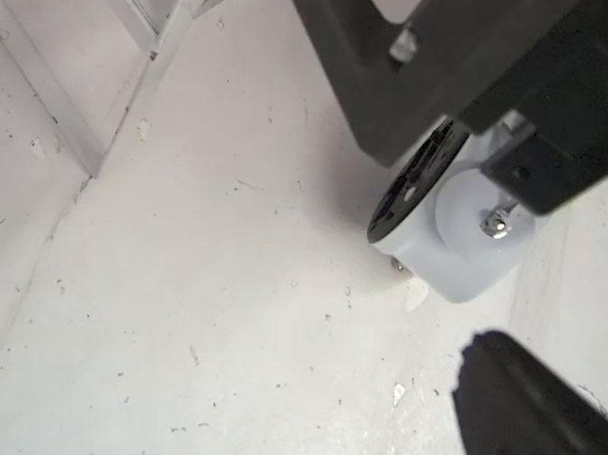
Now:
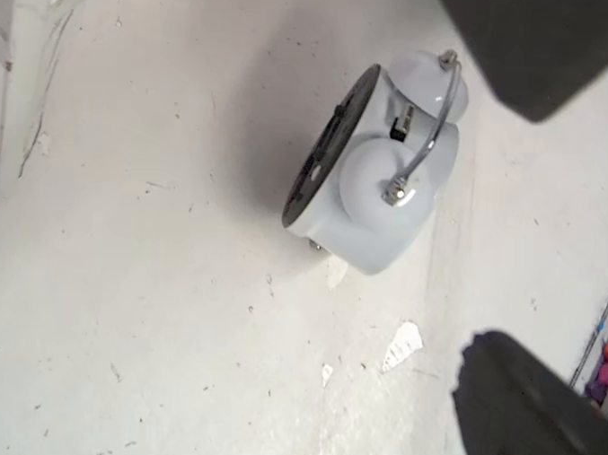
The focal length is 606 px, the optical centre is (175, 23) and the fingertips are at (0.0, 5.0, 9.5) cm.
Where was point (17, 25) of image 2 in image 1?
[174, 20]
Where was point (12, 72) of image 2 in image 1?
[155, 60]
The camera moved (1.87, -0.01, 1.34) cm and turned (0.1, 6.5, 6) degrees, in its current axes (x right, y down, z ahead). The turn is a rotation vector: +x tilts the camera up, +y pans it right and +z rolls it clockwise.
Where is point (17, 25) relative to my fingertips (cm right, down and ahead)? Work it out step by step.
Match in image 1: (174, 20)
Lens distortion: small
Without the rotation = (174, 20) rotated by (-0.1, -6.5, -6) degrees = (105, 25)
Shift in x = 105 - 17 = 88 px
Pixels from centre = 105 - 175 = -70 px
Depth = (focal length * move right - pixels from centre * move ahead) / shift = (606 * 1.87 - (-70) * 1.34) / 88 = (1133.22 - (-93.8)) / 88 = 1227.02 / 88 = 13.9 cm
Right of the camera = (x - centre x) * depth / focal length = (17 - 175) * 13.9 / 606 = -3.6 cm
Down from the camera = (y - centre y) * depth / focal length = (25 - 23) * 13.9 / 606 = 0.0 cm
From the fingertips = (right, down, depth) - fingertips = (-3.6, 0.0, 13.9) - (0.0, 5.0, 9.5) = (-3.6, -5.0, 4.4) cm
Between the fingers? no
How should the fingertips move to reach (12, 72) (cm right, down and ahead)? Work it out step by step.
Match in image 1: (155, 60)
Lens distortion: small
Without the rotation = (155, 60) rotated by (-0.1, -6.5, -6) degrees = (90, 67)
Shift in x = 90 - 12 = 78 px
Pixels from centre = 90 - 175 = -85 px
Depth = (focal length * move right - pixels from centre * move ahead) / shift = (606 * 1.87 - (-85) * 1.34) / 78 = (1133.22 - (-113.9)) / 78 = 1247.12 / 78 = 16.0 cm
Right of the camera = (x - centre x) * depth / focal length = (12 - 175) * 16.0 / 606 = -4.3 cm
Down from the camera = (y - centre y) * depth / focal length = (72 - 23) * 16.0 / 606 = 1.3 cm
From the fingertips = (right, down, depth) - fingertips = (-4.3, 1.3, 16.0) - (0.0, 5.0, 9.5) = (-4.3, -3.7, 6.5) cm
Between the fingers? no
